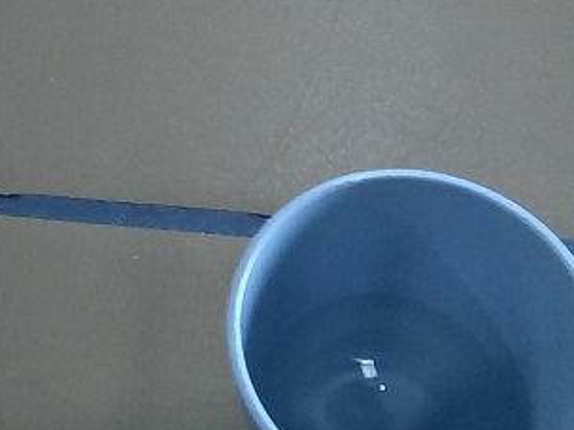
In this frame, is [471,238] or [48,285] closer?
[471,238]

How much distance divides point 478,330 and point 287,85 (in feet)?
0.490

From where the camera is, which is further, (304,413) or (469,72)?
(469,72)

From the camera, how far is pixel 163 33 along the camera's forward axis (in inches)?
14.20

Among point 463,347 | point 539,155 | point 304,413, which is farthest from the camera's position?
point 539,155

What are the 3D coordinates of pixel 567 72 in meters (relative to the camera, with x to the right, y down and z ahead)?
(0.110, -0.056, 0.352)

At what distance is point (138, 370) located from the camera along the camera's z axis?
28.8cm

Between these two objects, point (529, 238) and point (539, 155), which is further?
point (539, 155)

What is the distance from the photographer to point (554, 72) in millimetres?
352

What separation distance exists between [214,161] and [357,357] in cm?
10.2

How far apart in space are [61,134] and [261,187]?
8.2 cm

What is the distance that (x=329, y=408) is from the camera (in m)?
0.267

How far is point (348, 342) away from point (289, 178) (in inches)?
3.32

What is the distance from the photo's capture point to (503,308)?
22.0cm

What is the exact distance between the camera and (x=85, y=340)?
0.961 ft

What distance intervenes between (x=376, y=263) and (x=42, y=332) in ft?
0.416

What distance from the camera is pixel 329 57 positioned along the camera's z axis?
35.5 cm

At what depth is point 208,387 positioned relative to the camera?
0.286 metres

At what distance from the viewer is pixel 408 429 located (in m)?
0.264

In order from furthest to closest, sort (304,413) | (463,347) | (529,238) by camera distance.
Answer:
(304,413)
(463,347)
(529,238)

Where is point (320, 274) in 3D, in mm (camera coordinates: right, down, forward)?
(9, 16, 233)

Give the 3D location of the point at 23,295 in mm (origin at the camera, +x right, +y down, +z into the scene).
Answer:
(-92, 28, 301)

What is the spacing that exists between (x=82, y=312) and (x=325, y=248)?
11.3cm
